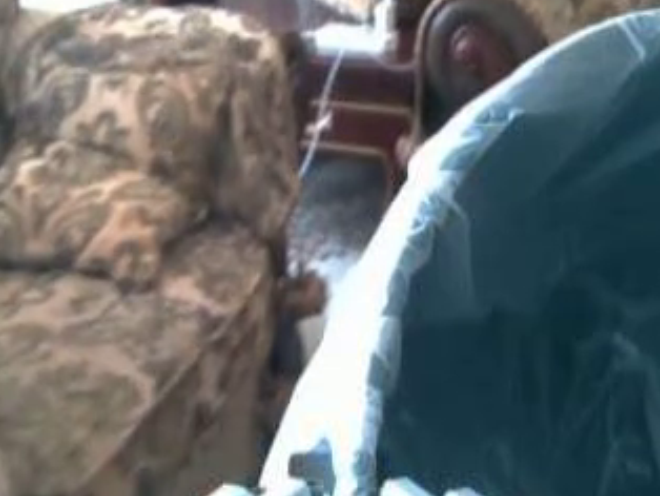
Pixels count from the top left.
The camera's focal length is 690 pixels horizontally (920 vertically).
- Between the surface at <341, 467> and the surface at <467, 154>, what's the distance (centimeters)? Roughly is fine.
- approx. 8 cm
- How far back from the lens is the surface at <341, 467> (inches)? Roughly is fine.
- approx. 7 in
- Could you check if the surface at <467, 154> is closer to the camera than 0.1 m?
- no
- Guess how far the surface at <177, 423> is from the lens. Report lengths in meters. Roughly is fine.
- approx. 0.89 m
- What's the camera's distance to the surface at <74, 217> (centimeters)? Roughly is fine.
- approx. 104 cm
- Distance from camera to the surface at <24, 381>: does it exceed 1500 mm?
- no
